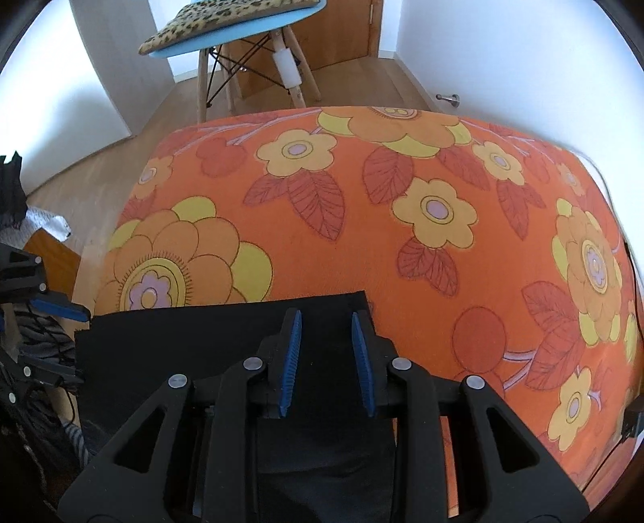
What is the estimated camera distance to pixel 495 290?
0.134 m

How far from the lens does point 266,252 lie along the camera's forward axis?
15.2cm

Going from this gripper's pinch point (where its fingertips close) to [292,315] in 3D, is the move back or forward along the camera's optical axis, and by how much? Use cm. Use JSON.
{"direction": "back", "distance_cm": 1.9}

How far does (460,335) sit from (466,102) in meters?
0.786

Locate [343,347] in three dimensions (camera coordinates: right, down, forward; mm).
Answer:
(11, 49, 123)

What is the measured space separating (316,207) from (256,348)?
9.8cm

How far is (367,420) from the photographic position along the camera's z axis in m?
0.104

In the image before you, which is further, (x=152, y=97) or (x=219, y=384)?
(x=152, y=97)

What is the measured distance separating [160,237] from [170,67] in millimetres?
1547

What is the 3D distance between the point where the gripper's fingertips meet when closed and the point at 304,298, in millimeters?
17

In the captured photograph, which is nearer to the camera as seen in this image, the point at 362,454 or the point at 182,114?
the point at 362,454

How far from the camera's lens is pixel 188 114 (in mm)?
833

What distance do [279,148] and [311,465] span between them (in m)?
0.230

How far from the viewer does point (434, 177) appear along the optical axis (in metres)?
0.180

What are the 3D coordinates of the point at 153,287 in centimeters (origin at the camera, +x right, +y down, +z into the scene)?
(-11.7, 2.4, 14.1)

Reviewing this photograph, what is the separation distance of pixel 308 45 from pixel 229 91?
1.467 feet

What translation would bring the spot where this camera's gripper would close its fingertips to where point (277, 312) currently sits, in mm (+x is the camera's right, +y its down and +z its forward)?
(-26, -4, 3)

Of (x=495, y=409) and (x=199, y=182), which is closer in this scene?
(x=495, y=409)

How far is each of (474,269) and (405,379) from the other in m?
0.108

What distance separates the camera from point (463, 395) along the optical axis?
0.198 ft

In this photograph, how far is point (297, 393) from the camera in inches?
4.39

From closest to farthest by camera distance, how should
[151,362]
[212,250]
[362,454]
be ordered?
[362,454], [151,362], [212,250]

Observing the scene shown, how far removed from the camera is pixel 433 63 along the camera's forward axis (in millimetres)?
700

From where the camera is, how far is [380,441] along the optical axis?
0.314 feet

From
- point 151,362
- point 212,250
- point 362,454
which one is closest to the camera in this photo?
point 362,454

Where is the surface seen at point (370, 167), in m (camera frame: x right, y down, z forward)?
(0.037, -0.068, 0.185)

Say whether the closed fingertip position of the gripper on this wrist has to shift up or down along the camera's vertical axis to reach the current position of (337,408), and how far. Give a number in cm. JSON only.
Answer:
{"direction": "down", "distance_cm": 4.2}
